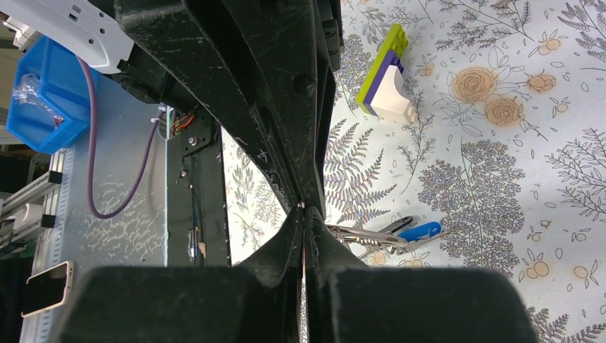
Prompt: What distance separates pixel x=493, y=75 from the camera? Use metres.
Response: approx. 0.301 m

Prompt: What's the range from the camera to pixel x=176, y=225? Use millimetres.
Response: approx. 476 mm

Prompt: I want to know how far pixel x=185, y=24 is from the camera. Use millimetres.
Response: approx. 83 mm

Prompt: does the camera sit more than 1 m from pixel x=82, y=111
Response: no

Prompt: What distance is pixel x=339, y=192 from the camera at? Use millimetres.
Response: approx. 354 mm

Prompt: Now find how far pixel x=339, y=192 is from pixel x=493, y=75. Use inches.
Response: approx. 7.7 in

